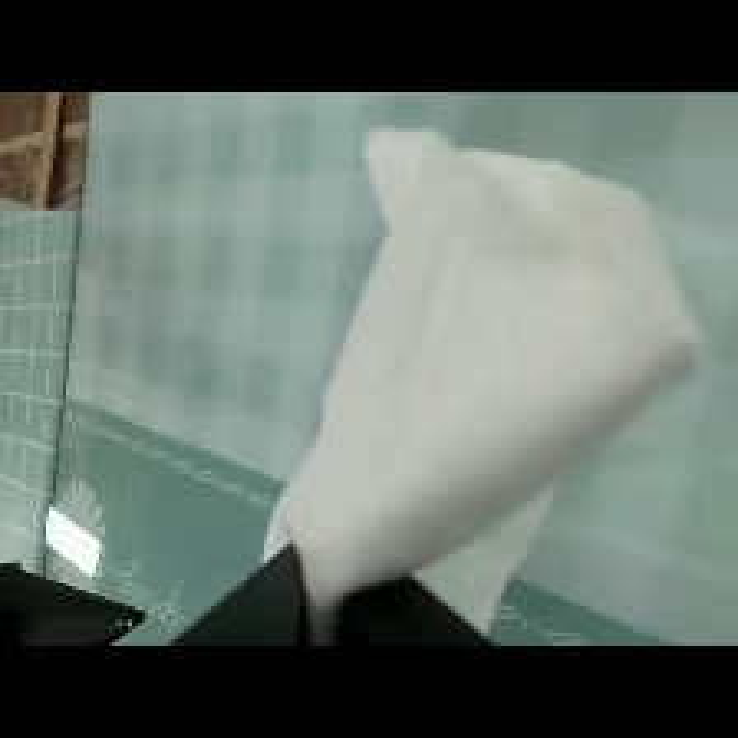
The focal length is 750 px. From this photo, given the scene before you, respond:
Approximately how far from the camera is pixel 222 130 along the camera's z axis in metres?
0.584

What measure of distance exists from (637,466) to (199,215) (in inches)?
15.81

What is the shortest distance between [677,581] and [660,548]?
0.015 meters

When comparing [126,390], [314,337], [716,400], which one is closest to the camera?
[716,400]

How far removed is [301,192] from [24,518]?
0.554 m

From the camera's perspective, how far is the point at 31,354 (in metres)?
0.858

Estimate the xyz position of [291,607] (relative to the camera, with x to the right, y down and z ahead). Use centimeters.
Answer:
(-0.6, 3.9, 14.8)

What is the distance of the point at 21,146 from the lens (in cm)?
87.7

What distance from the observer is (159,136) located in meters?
0.653

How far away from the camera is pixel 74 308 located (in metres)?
0.780

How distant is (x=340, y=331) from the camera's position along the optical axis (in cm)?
48.9

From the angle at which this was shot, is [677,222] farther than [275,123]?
No

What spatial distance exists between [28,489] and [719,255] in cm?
75.8

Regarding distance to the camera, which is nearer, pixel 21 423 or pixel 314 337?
pixel 314 337

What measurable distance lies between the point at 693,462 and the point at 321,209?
0.931 feet

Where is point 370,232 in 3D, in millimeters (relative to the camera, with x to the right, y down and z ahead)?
(31, -110, 468)

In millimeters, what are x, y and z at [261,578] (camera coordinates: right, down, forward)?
(-13, 36, 163)

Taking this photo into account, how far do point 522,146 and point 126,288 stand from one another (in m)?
0.420

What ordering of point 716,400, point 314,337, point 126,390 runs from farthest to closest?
point 126,390
point 314,337
point 716,400

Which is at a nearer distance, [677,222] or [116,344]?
[677,222]

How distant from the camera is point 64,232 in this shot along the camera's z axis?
79.0 cm

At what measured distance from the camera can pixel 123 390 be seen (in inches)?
27.71

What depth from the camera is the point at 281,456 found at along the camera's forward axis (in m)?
0.535
